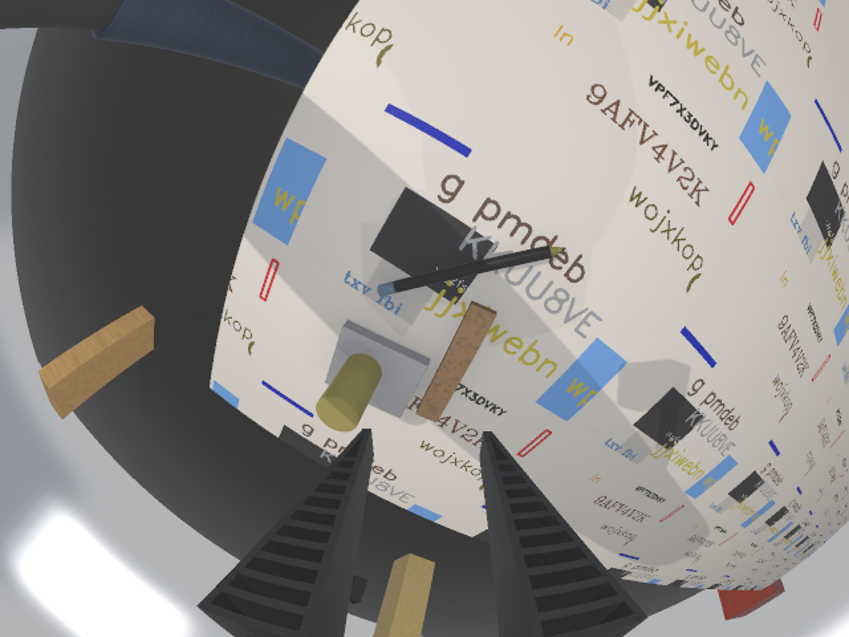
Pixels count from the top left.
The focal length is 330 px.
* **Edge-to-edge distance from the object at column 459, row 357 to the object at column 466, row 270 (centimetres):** 1.6
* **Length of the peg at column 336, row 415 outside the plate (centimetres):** 4.8
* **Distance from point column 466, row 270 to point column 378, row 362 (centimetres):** 8.5
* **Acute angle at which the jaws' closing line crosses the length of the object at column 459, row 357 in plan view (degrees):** 69
